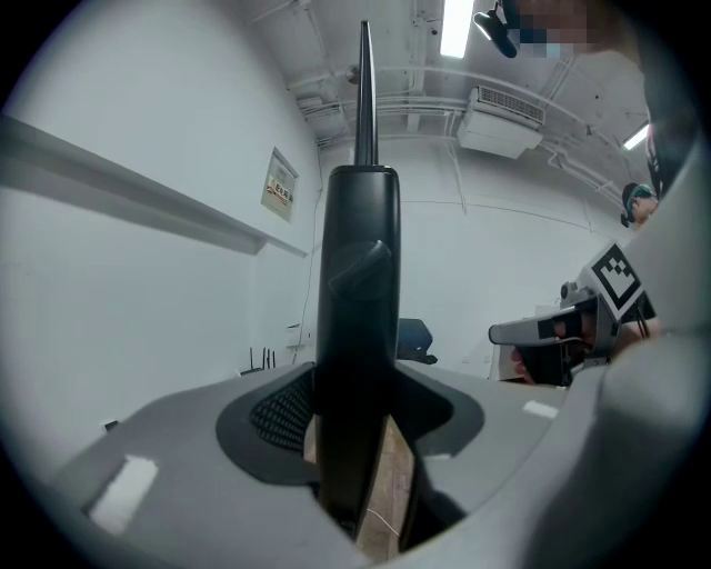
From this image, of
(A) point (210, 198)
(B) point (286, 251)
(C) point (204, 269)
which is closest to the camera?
(A) point (210, 198)

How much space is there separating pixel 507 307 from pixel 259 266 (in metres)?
2.727

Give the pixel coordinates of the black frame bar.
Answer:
(358, 312)

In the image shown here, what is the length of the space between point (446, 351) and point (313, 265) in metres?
1.898

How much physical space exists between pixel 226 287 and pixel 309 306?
3.562 ft

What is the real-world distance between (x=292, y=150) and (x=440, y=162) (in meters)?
1.850

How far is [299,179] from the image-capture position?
159.1cm

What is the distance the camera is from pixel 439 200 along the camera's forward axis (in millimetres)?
1822

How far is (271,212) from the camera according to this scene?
119.7cm

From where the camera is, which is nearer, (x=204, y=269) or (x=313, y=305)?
(x=204, y=269)

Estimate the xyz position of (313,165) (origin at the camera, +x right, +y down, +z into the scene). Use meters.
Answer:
(-0.528, -1.527, 1.887)

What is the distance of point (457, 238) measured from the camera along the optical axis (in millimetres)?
1779

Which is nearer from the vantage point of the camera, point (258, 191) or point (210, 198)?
point (210, 198)

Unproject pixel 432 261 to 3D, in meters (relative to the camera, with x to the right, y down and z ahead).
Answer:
(0.898, -0.239, 1.818)

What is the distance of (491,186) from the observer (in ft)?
5.603

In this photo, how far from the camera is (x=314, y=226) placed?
6.711 feet

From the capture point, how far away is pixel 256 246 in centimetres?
122.9

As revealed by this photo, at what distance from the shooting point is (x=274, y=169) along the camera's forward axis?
1.201 metres
